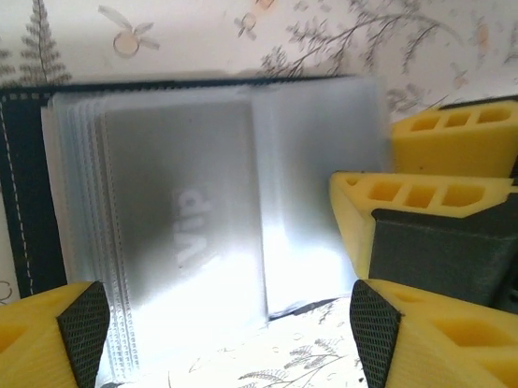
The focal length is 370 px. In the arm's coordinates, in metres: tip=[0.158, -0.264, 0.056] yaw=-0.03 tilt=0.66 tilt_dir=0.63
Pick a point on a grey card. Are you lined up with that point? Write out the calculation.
Grey card: at (186, 221)
Going straight down, the gripper lands at: (171, 258)
Offset right in the image ≈ 0.006 m
Offset up in the image ≈ 0.012 m
Image right, in the arm's axes = (cos(yaw), sin(yaw)) = (cos(-0.03), sin(-0.03)) = (1.000, -0.030)
Image up, in the arm's axes = (-sin(yaw), cos(yaw)) = (0.030, 1.000)
Move = offset right × image right + offset up × image up = 0.006 × (1.000, -0.030) + 0.012 × (0.030, 1.000) = (0.006, 0.012) m
New position = tip + move = (0.158, -0.264) + (0.006, 0.012) = (0.164, -0.252) m
Distance to move = √(0.006² + 0.012²) = 0.013 m
Lined up (within 0.02 m)? 0.013 < 0.02, so yes
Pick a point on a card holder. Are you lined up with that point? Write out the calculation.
Card holder: at (23, 182)
Going straight down, the gripper lands at: (171, 258)
Offset right in the image ≈ -0.044 m
Offset up in the image ≈ 0.029 m
Image right, in the arm's axes = (cos(yaw), sin(yaw)) = (cos(-0.03), sin(-0.03)) = (1.000, -0.030)
Image up, in the arm's axes = (-sin(yaw), cos(yaw)) = (0.030, 1.000)
Move = offset right × image right + offset up × image up = -0.044 × (1.000, -0.030) + 0.029 × (0.030, 1.000) = (-0.043, 0.030) m
New position = tip + move = (0.158, -0.264) + (-0.043, 0.030) = (0.115, -0.234) m
Distance to move = √((-0.043)² + 0.030²) = 0.052 m
Lined up (within 0.02 m)? 0.052 ≥ 0.02, so no
